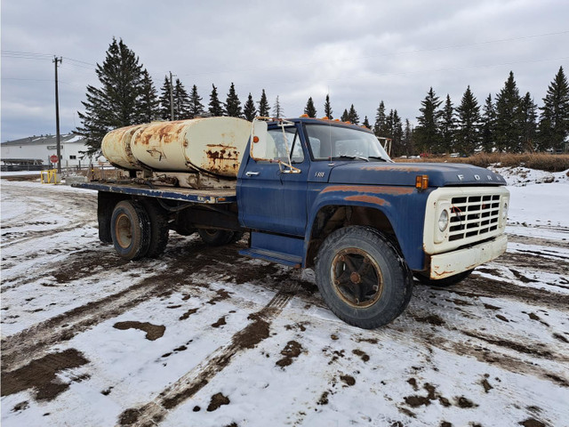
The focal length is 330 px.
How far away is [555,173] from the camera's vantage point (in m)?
14.8

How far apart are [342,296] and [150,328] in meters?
1.98

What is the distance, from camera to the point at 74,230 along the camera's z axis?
8383 millimetres

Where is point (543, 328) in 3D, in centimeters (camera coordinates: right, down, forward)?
(255, 113, 326)

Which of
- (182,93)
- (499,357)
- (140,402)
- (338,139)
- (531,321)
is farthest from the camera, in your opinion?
(182,93)

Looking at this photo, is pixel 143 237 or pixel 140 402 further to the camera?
pixel 143 237

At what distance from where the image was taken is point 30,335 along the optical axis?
3189mm

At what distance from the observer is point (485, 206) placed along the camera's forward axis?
351cm

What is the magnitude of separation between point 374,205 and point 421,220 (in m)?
0.47

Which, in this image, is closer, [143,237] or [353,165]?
[353,165]

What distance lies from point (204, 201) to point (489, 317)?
11.8 feet

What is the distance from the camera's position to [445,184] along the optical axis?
9.66ft

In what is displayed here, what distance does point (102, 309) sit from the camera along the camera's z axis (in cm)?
378

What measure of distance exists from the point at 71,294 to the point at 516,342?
500cm

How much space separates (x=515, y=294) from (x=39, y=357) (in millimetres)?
5115

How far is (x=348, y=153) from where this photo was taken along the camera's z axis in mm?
4180

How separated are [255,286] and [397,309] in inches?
80.0

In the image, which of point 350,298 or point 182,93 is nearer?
point 350,298

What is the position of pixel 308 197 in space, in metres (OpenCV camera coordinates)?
(0.28, -0.18, 3.84)

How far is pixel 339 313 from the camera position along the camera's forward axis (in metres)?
3.46

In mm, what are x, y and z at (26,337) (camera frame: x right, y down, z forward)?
(-2467, 1185, 3160)

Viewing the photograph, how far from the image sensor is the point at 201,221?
18.6 ft

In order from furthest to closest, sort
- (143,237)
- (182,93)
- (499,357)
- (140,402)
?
(182,93) → (143,237) → (499,357) → (140,402)
